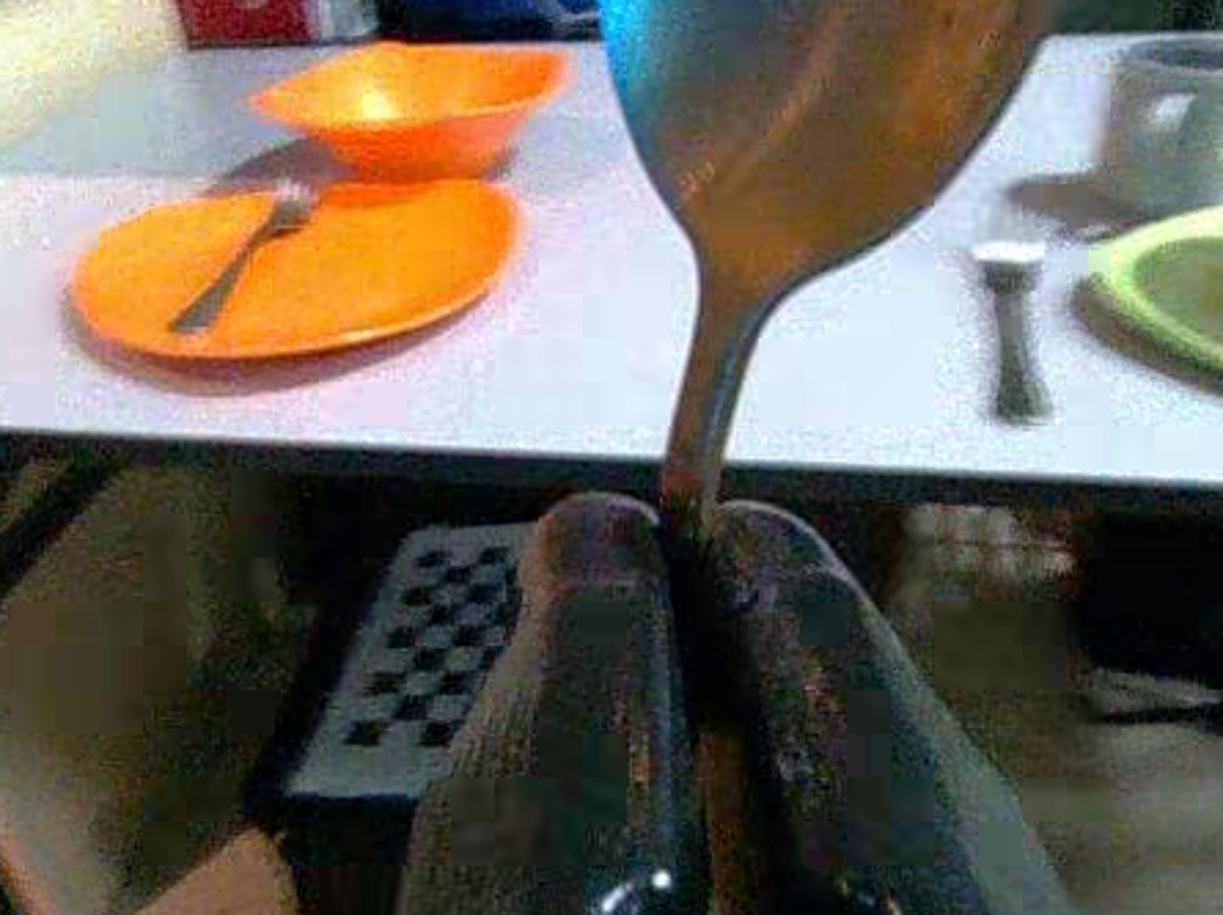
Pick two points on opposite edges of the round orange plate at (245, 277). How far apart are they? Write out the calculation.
True span ≈ 21.7 cm
Edge pixels: (73, 295), (510, 250)
Apparent span = √((510 − 73)² + (295 − 250)²) = 439 px
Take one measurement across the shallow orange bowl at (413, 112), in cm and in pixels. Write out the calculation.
True span ≈ 17.0 cm
Edge pixels: (253, 104), (525, 118)
Apparent span = √((525 − 253)² + (118 − 104)²) = 272 px
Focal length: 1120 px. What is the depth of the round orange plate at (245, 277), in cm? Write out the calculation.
Depth = focal length × true span ÷ apparent span = 1120 × 21.7 ÷ 439 = 55.4 cm
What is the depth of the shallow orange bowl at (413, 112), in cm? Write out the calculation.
Depth = focal length × true span ÷ apparent span = 1120 × 17.0 ÷ 272 = 70.0 cm
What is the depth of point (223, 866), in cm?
110.1
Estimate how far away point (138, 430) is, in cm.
45.1
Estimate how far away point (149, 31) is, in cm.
105.8
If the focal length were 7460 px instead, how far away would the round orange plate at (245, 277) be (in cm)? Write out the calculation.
Depth = focal length × true span ÷ apparent span = 7460 × 21.7 ÷ 439 = 368.8 cm
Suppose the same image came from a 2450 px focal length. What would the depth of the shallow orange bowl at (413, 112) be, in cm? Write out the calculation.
Depth = focal length × true span ÷ apparent span = 2450 × 17.0 ÷ 272 = 153.1 cm
